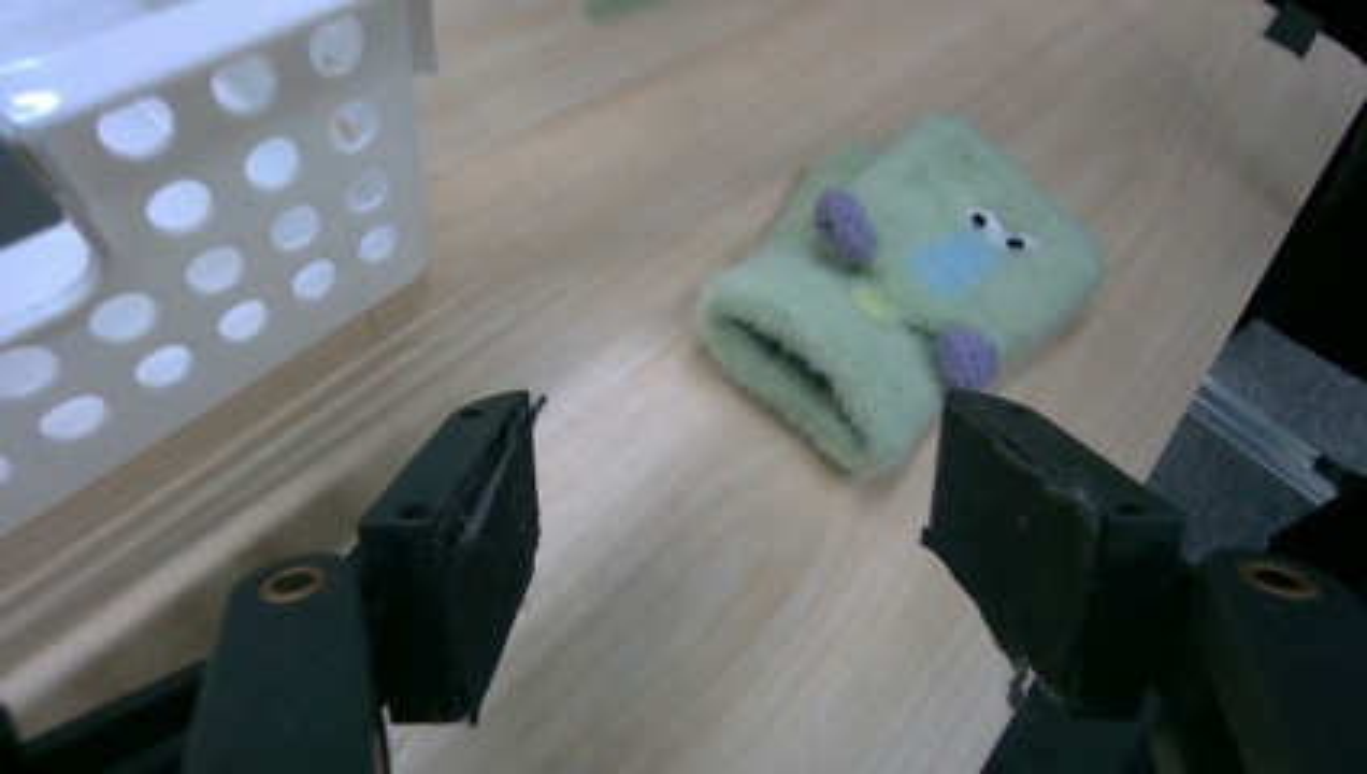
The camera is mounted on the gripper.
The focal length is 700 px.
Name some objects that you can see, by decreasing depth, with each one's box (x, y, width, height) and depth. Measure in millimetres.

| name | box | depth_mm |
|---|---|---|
| green fuzzy sock | [700, 116, 403, 361] | 182 |
| white plastic basket | [0, 0, 429, 535] | 107 |

